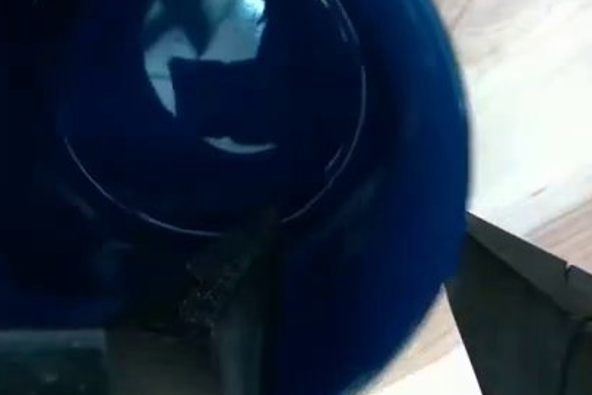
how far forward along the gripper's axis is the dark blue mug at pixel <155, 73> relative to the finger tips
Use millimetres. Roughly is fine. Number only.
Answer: 42
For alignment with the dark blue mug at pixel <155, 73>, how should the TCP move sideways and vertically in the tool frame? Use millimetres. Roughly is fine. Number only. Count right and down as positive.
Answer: -58, -28
